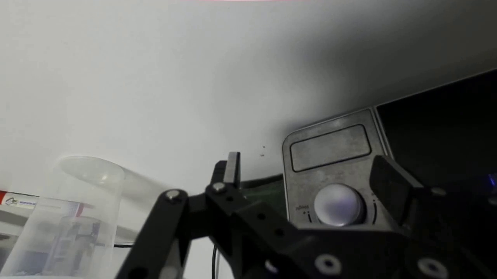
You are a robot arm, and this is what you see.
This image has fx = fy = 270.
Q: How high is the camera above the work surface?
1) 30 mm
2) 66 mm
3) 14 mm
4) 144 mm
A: 4
